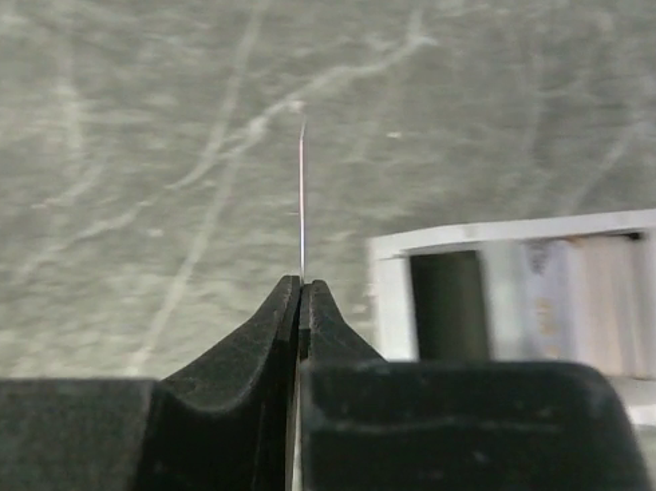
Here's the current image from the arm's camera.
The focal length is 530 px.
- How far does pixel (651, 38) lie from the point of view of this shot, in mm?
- about 387 mm
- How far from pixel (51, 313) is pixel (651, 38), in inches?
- about 19.5 in
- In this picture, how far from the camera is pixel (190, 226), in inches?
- about 15.4 in
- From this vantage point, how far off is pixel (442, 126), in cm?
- about 38.9 cm
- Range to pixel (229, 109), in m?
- about 0.395 m
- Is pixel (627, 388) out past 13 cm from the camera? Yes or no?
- yes
